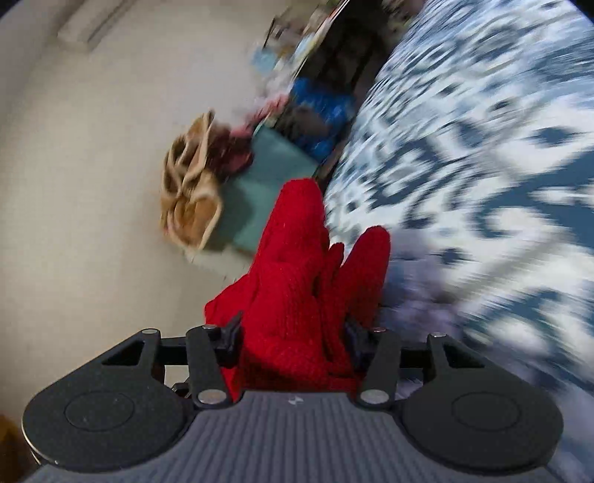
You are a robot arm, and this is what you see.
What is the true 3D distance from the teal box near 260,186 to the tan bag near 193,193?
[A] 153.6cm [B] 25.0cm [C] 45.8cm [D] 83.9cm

B

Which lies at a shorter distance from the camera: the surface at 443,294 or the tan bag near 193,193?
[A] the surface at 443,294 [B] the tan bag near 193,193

A

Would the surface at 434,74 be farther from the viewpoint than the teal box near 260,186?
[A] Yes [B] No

B

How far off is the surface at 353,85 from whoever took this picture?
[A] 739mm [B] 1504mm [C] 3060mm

B

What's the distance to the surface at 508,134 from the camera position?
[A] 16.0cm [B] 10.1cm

A

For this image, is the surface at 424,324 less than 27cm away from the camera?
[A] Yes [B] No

A

